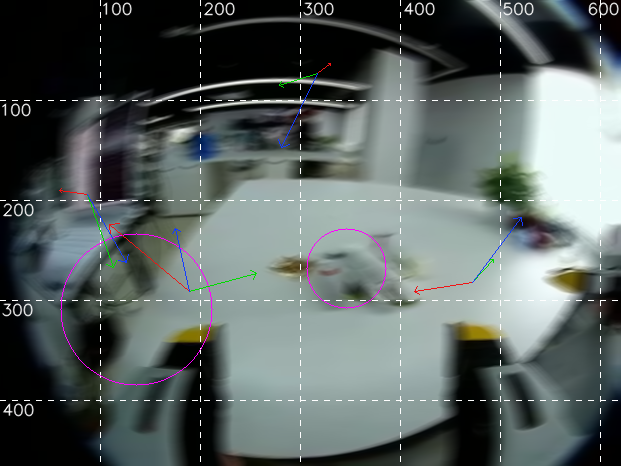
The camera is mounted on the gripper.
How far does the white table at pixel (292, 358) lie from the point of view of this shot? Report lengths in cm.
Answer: 22.3 centimeters.
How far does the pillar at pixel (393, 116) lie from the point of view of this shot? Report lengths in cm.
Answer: 238.0 centimeters.
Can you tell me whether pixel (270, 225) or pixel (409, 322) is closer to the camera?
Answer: Pixel (409, 322).
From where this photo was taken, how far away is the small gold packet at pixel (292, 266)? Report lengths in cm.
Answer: 39.8 centimeters.
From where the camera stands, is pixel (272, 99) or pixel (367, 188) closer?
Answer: Pixel (367, 188).
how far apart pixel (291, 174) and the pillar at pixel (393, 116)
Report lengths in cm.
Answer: 161.2 centimeters.
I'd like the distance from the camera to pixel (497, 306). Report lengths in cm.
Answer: 31.1 centimeters.
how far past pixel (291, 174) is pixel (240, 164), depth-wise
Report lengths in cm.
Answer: 193.9 centimeters.
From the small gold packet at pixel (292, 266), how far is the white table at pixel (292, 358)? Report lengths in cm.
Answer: 20.1 centimeters.
